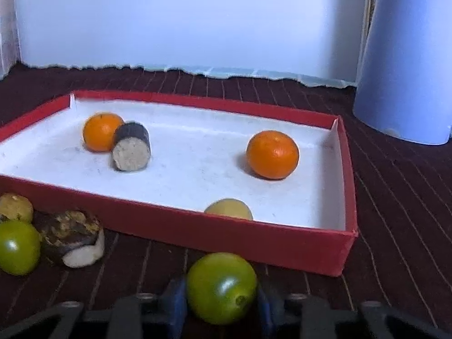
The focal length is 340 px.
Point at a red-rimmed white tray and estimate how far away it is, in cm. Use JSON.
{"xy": [47, 159], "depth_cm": 30.2}
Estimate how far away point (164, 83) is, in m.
0.536
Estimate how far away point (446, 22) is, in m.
0.303
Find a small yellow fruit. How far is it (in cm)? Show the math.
Position in the image: (228, 206)
Endpoints: (210, 204), (250, 210)
Size in pixels = sqrt((250 - 210)**2 + (210 - 204)**2) = 40 px
Real size ~ 2.4 cm
Distance = focal length * real size / size in pixels = 340 * 2.4 / 40 = 20.4 cm
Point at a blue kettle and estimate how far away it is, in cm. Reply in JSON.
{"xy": [410, 96], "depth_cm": 36.0}
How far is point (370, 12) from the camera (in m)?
0.618
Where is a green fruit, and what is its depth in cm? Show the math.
Position in the image: (221, 280)
Endpoints: (221, 252), (221, 324)
Size in pixels = 324 - 252 = 72 px
Real size ~ 3.0 cm
Distance = focal length * real size / size in pixels = 340 * 3.0 / 72 = 14.2 cm
